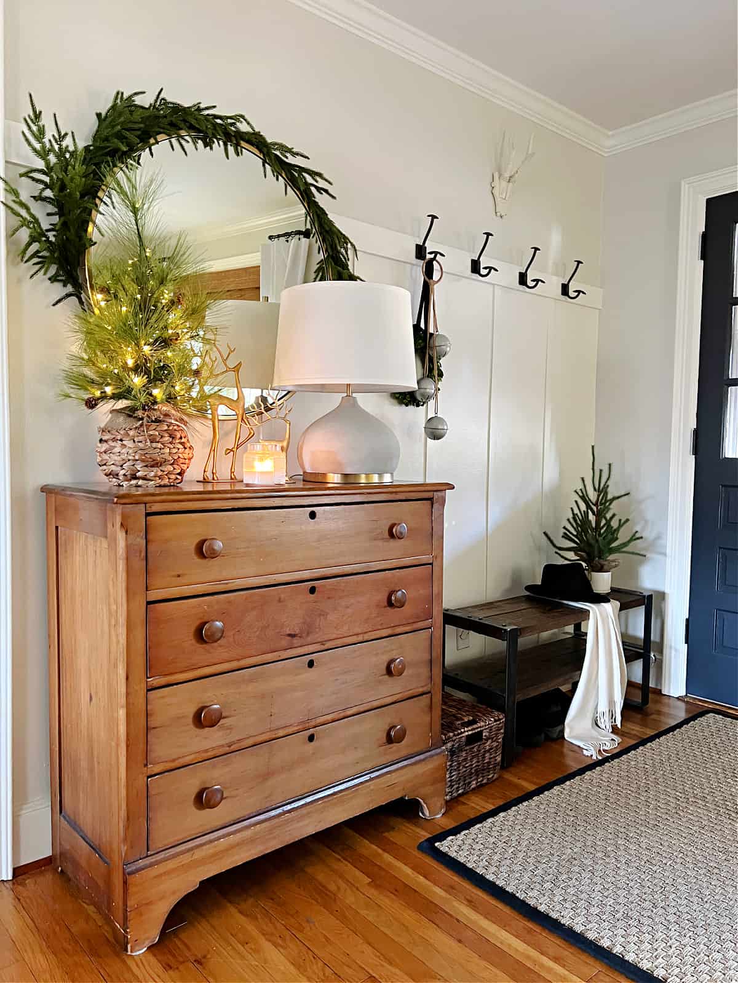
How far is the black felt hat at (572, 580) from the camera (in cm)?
302.3
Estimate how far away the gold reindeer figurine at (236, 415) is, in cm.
201.6
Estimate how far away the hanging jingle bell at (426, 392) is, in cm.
271.1
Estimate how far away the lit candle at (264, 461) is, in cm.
193.8
